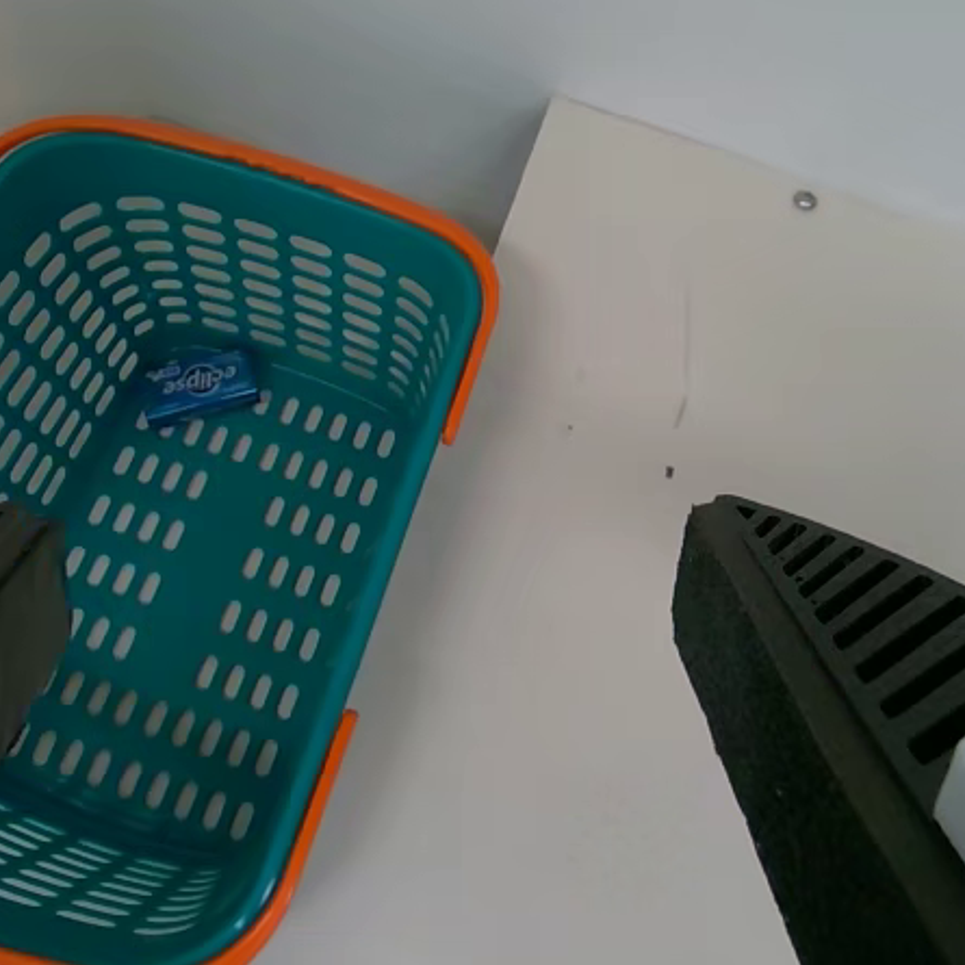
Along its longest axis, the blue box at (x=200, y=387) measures 7 centimeters.
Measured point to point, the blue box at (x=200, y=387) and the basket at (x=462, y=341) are 25 centimeters apart.
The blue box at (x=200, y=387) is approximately 4 centimeters in width.
